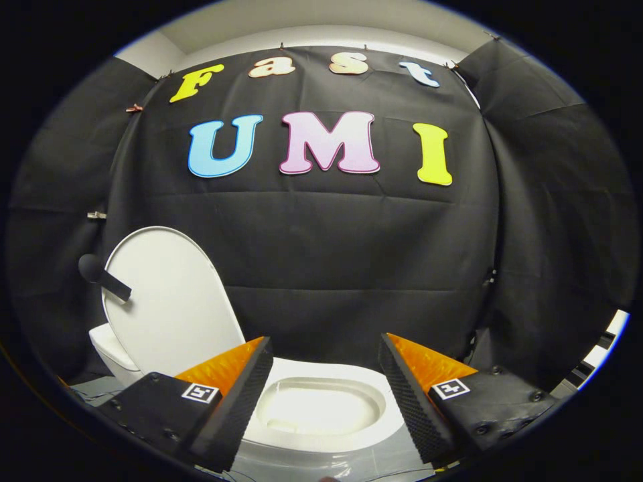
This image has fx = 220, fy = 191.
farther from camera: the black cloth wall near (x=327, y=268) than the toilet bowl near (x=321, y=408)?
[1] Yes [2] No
[1] Yes
